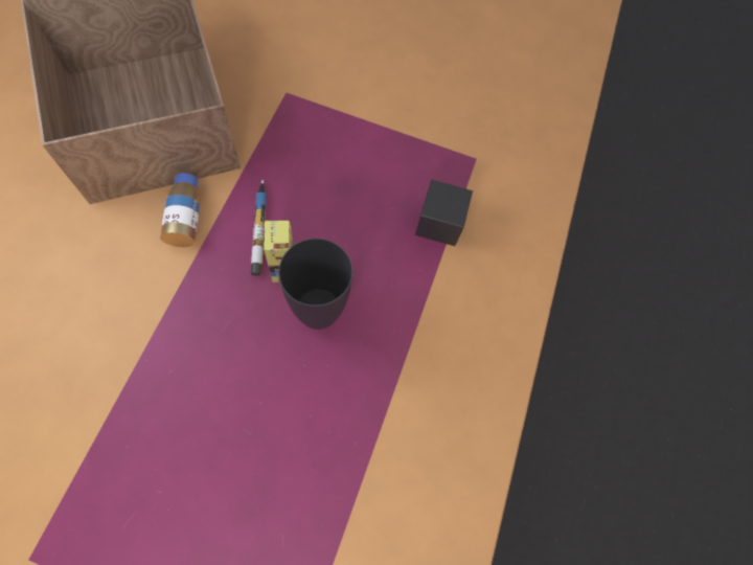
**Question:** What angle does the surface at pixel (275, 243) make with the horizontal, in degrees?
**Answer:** 1

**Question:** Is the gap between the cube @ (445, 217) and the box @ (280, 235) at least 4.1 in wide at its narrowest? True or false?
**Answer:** True

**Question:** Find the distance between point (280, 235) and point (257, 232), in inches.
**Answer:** 4.2

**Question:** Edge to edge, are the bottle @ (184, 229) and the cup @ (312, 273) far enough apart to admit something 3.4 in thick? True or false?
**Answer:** True

